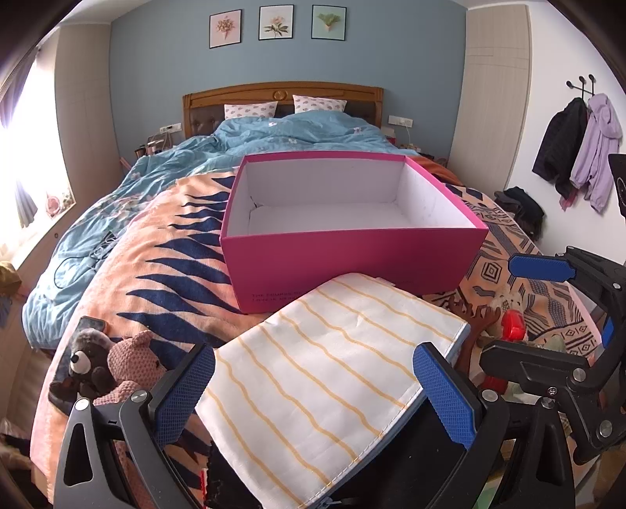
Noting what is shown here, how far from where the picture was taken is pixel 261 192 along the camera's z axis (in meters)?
0.410

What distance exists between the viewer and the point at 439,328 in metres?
0.160

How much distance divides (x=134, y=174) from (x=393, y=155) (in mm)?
1345

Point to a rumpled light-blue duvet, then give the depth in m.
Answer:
(297, 130), 1.374 m

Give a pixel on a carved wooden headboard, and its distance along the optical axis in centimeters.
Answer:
(282, 96), 160.8 centimeters

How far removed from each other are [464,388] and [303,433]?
9.5 cm

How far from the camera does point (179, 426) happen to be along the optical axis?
66 mm

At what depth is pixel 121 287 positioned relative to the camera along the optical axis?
281mm

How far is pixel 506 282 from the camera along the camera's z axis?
1.031 feet

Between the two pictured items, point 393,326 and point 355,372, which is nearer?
point 355,372

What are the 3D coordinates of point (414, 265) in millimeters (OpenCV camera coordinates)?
(110, -12, 251)

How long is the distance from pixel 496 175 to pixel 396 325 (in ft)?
6.986

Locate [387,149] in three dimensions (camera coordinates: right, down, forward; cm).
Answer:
(42.5, -74.4, 123.6)

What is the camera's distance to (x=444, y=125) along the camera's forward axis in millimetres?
1830

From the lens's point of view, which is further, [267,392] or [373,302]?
[373,302]

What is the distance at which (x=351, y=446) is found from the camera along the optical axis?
0.362ft

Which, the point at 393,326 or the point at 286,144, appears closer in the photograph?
the point at 393,326

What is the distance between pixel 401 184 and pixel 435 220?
5.01 inches

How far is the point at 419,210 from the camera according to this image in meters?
0.381
